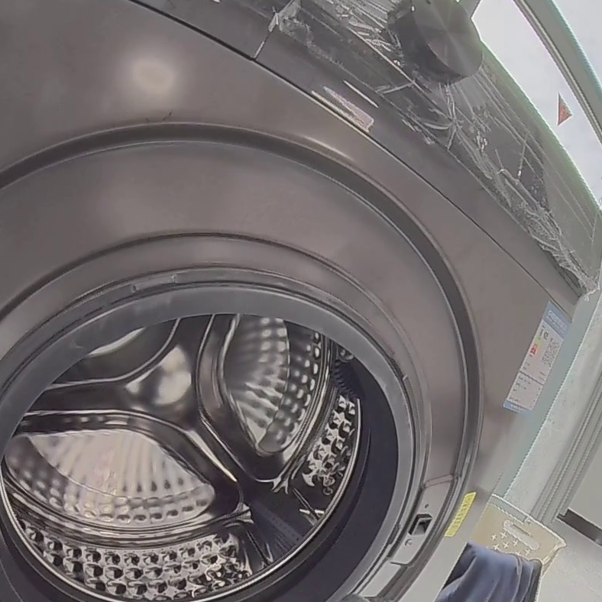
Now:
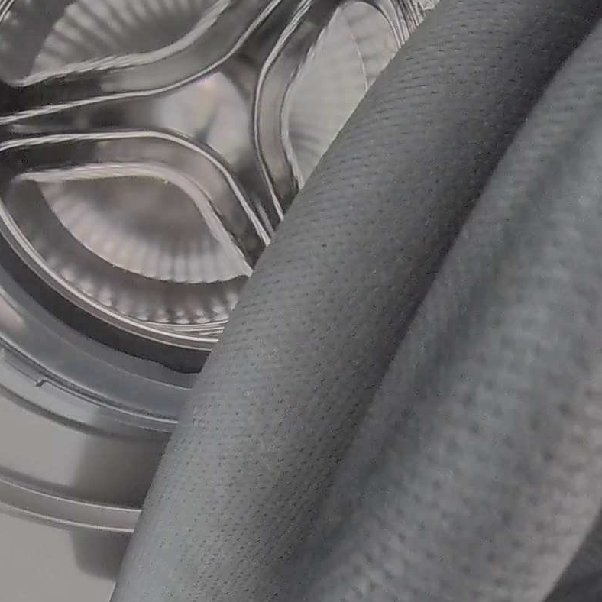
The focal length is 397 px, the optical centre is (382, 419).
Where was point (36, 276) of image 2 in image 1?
[76, 600]
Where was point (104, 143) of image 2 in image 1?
[86, 417]
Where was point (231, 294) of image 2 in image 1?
[194, 505]
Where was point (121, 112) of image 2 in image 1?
[90, 392]
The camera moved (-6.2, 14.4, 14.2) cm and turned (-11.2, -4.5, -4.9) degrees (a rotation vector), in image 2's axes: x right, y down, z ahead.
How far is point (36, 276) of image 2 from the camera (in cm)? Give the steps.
Match in image 1: (76, 600)
Lens distortion: too large to triangulate
Estimated depth ≈ 15.3 cm
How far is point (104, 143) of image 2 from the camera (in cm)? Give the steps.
Match in image 1: (86, 417)
Lens distortion: too large to triangulate
Estimated depth ≈ 27.6 cm
